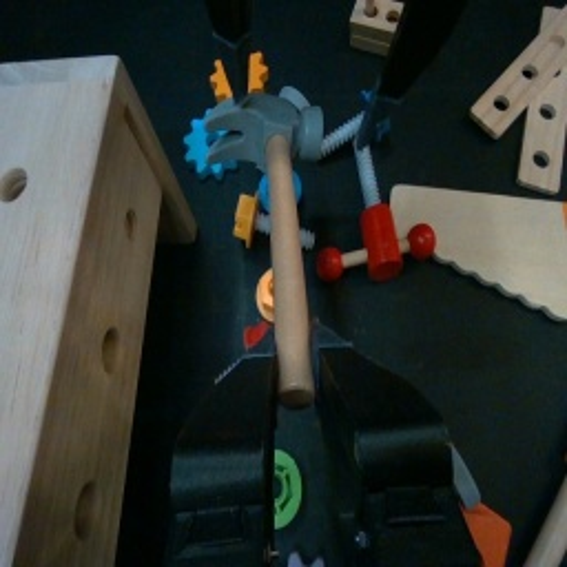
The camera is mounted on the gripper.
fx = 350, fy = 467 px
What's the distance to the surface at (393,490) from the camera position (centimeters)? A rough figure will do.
7
